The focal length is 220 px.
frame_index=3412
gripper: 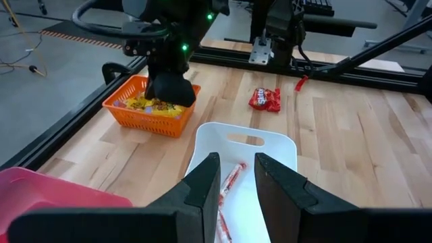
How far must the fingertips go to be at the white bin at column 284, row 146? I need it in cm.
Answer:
21.4 centimeters
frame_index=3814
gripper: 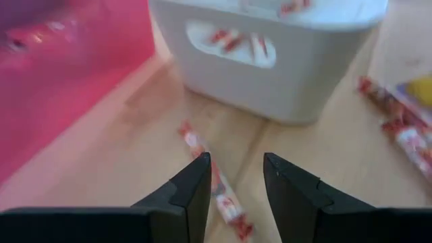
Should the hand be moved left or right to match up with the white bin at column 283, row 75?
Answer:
right
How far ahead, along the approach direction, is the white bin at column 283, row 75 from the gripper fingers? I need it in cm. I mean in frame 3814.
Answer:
2.8 centimeters
